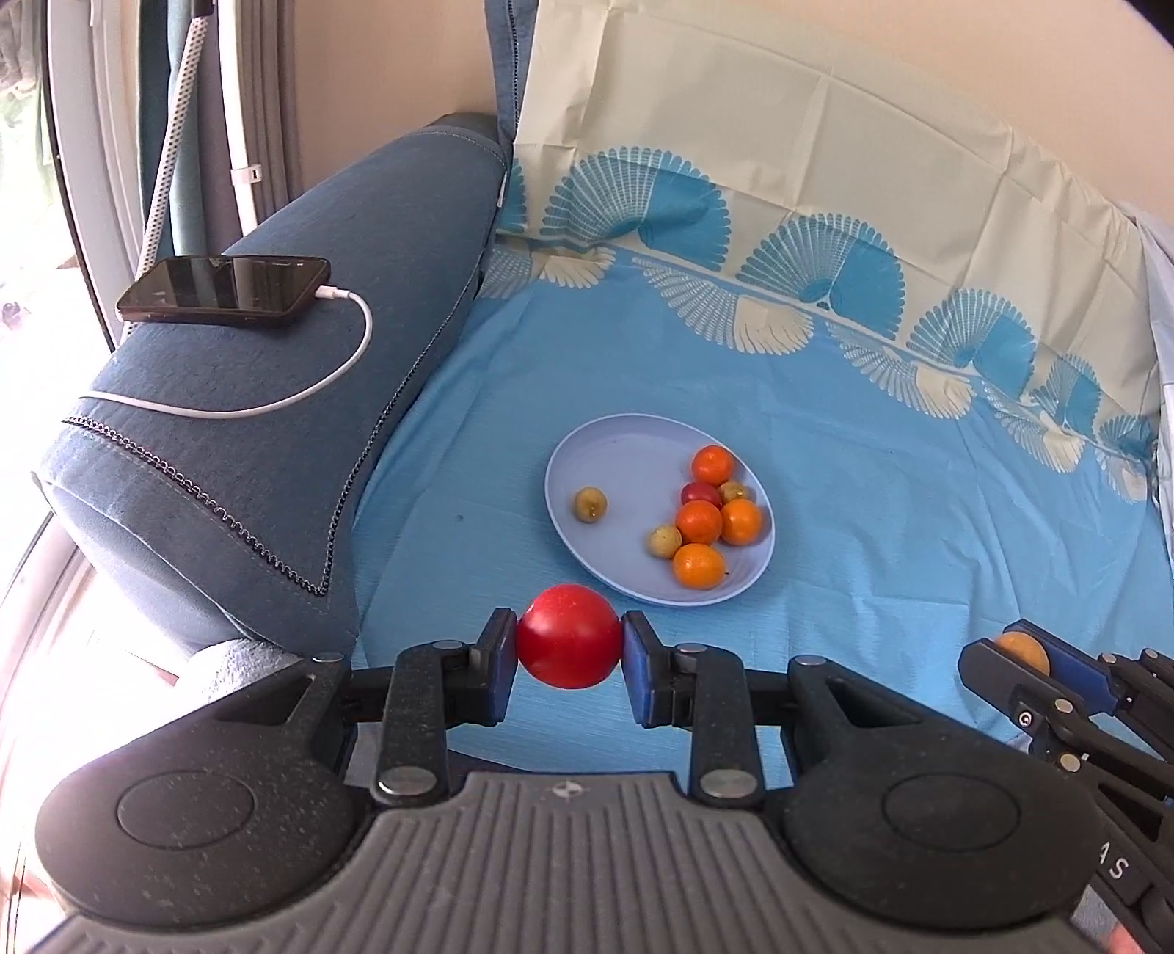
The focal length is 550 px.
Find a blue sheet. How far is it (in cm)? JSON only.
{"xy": [918, 514], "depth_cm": 51.4}
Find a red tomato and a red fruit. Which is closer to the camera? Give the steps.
Red tomato: pixel (569, 646), depth ≈ 12.8 cm
Red fruit: pixel (701, 493), depth ≈ 45.2 cm
Compare the depths: 12.8 < 45.2
Answer: red tomato
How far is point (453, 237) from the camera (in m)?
0.52
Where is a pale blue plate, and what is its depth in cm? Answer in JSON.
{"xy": [588, 458], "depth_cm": 47.2}
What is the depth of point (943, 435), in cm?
61.1
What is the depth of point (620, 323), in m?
0.62
